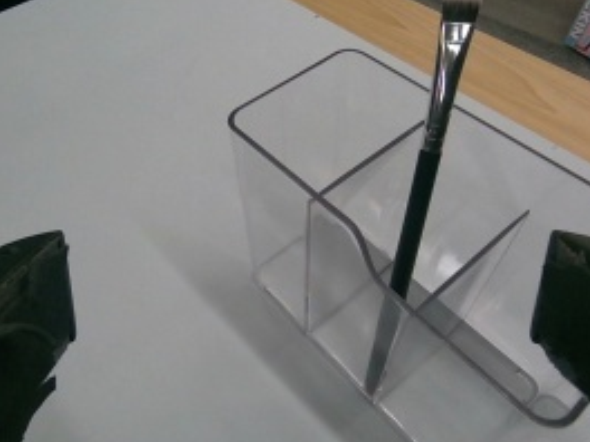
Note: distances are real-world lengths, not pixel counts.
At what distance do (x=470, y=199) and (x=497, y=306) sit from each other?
2.37 inches

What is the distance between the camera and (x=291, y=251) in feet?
0.588

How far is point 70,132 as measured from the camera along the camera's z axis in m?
0.306

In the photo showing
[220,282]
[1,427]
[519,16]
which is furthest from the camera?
[519,16]

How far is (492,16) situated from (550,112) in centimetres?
137.5

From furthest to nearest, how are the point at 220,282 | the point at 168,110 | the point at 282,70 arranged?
1. the point at 282,70
2. the point at 168,110
3. the point at 220,282

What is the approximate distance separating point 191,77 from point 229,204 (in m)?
0.121

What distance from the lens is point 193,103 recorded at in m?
0.322

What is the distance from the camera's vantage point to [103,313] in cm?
22.8

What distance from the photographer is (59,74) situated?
1.127 feet

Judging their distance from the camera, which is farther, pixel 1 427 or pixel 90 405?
pixel 90 405

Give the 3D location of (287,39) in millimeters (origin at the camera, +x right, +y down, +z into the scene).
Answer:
(-7, -136, 365)

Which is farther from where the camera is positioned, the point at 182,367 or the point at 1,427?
the point at 182,367

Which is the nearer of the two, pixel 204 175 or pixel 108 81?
pixel 204 175

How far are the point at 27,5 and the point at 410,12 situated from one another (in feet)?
1.078

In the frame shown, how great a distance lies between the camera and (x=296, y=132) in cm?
19.0

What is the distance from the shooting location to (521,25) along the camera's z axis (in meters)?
1.494

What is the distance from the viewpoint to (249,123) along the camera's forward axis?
0.169m

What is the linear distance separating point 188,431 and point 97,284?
0.089 m

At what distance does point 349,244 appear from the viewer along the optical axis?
138mm

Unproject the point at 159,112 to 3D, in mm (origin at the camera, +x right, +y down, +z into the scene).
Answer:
(-90, -72, 317)

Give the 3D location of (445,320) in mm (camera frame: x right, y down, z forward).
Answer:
(56, 37, 187)

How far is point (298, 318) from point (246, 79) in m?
0.189
